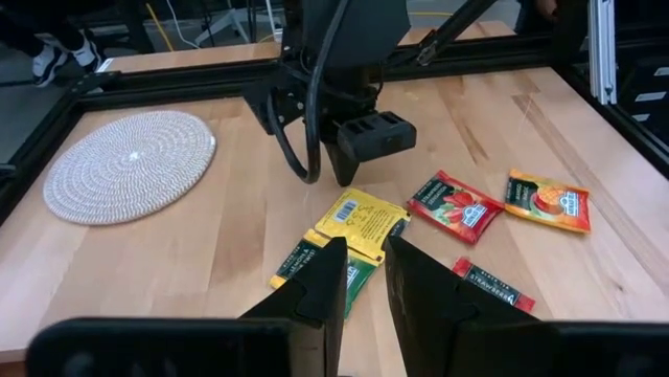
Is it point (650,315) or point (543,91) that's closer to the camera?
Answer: Point (650,315)
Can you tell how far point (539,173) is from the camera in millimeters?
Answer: 366 mm
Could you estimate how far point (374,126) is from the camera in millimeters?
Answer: 263 mm
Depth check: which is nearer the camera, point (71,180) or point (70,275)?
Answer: Point (70,275)
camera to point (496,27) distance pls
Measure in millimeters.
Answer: 587 mm
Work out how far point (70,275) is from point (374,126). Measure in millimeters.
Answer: 315 mm
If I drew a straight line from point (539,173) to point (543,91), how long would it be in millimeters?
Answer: 166 mm
